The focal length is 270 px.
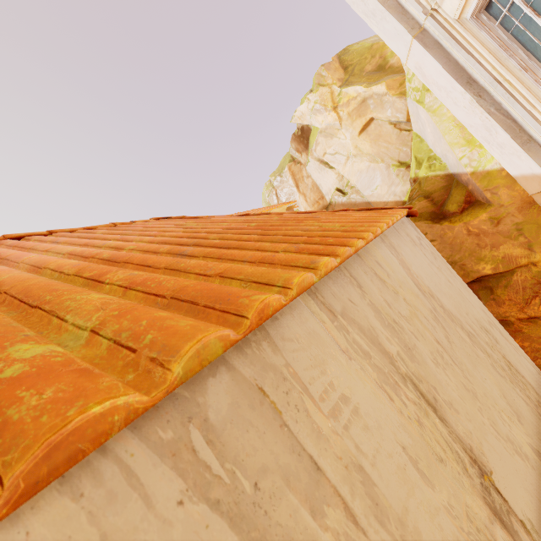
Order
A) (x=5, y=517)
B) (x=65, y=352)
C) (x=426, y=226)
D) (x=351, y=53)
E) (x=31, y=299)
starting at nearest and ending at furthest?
(x=5, y=517) → (x=65, y=352) → (x=31, y=299) → (x=426, y=226) → (x=351, y=53)

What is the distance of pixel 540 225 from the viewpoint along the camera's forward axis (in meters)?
6.75

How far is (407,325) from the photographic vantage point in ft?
5.24

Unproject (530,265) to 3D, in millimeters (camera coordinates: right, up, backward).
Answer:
(6978, 125, -7262)

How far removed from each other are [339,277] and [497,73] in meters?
5.96

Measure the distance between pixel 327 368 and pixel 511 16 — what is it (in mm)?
6467

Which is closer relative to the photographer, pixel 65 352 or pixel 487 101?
pixel 65 352

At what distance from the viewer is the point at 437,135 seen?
8930 millimetres

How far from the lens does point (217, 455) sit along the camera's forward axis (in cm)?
58

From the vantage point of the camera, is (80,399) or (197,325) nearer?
(80,399)

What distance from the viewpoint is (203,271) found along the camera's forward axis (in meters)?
1.25

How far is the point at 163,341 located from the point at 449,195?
1108 cm

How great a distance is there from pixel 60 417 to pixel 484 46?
7.11 metres

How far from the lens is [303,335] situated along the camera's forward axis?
3.19 ft

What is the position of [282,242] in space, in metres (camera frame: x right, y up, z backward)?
(0.09, 0.20, -1.89)

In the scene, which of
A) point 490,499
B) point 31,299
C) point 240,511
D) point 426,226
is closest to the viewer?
point 240,511

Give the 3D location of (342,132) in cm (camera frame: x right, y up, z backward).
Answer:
(405, 775, -1516)

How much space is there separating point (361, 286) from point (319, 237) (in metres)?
0.62

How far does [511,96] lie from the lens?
469cm

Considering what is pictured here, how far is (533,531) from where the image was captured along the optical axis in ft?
3.89

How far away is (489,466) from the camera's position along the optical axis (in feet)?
4.16

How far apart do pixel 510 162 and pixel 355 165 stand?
11.1 m

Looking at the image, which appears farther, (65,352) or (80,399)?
(65,352)
